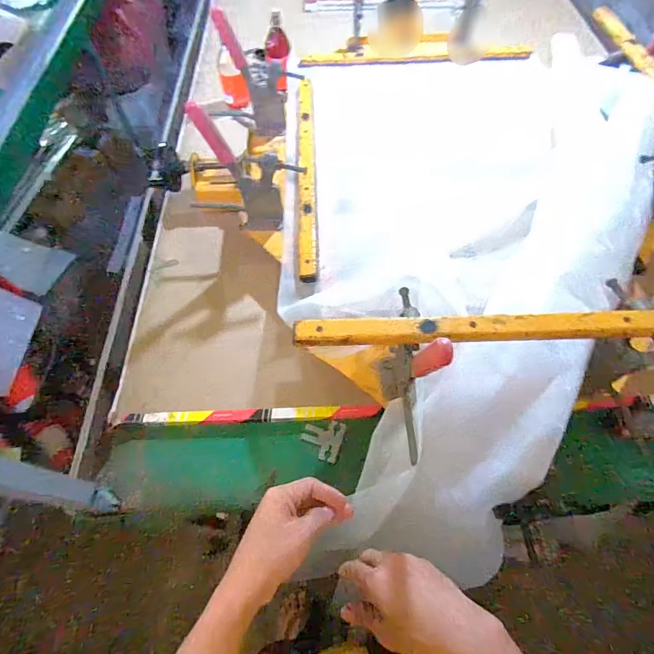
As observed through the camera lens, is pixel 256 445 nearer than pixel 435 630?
No

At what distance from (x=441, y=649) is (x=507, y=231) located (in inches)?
22.96

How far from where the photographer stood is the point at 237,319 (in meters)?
0.728

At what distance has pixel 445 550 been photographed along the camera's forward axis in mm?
507

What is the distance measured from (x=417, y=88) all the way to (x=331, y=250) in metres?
0.557

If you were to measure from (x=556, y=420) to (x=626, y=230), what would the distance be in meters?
0.332

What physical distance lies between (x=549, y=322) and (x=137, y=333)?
2.122 ft

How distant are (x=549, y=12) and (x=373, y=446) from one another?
4.241 ft

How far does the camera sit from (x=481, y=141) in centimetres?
81.9

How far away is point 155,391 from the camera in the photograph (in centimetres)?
64.5

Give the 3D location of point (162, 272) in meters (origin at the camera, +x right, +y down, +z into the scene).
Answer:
(-0.327, -0.108, 0.783)

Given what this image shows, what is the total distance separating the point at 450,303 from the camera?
0.583 m

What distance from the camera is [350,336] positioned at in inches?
18.26

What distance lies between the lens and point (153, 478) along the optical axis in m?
0.616

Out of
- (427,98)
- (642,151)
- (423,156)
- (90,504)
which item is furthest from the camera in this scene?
(427,98)

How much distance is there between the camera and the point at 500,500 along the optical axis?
500mm

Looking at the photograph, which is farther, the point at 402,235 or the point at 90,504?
the point at 402,235

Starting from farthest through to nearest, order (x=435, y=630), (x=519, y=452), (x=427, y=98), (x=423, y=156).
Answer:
(x=427, y=98)
(x=423, y=156)
(x=519, y=452)
(x=435, y=630)

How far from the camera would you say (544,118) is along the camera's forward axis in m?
0.818

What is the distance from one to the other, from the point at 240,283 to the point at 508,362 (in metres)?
0.492

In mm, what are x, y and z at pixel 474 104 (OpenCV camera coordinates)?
(341, -513, 907)

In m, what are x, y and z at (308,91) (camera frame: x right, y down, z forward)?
(-0.046, -0.565, 0.947)

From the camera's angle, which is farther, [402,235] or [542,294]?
[402,235]
